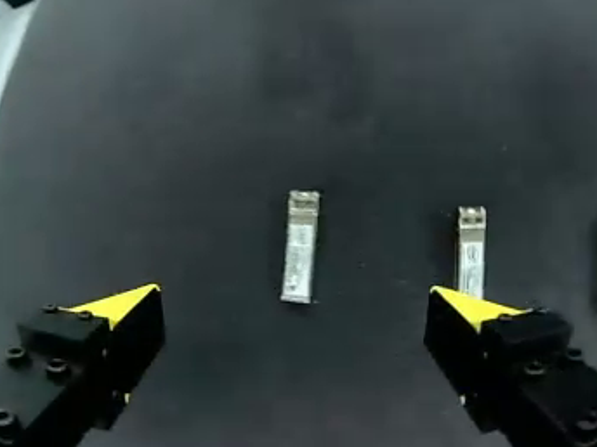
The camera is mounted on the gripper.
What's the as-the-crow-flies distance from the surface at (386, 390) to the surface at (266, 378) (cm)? Taking depth into account, the surface at (386, 390) and the surface at (266, 378) are 6.2 centimetres apart.
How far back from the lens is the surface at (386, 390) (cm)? The range from the camera to the surface at (386, 390) is 17.0 centimetres.
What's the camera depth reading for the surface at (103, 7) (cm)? Along the camera's viewing axis, the surface at (103, 7) is 23.8 centimetres out.
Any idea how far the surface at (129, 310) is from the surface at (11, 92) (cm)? As the crow flies, the surface at (129, 310) to the surface at (11, 92) is 31.2 centimetres.
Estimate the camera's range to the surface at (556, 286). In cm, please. Seen from the camera, the surface at (556, 286) lies at a depth of 15.7 centimetres.
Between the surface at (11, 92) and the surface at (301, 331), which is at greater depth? Between the surface at (11, 92) and the surface at (301, 331), the greater distance from the camera belongs to the surface at (11, 92).
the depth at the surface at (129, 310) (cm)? The camera is separated from the surface at (129, 310) by 8.9 centimetres.
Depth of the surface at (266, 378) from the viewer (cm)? The surface at (266, 378) appears at a camera distance of 18.3 centimetres.
